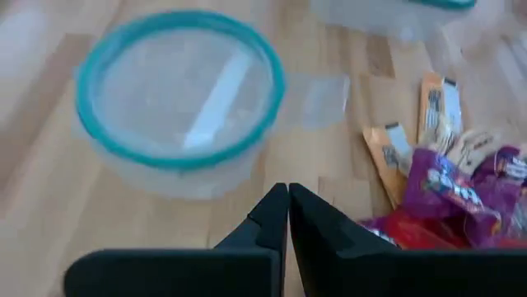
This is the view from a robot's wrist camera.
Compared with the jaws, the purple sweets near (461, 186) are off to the right.
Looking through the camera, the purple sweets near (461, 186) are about 0.182 meters away.
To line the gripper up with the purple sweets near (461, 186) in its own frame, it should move 0.124 meters right and 0.029 meters down.
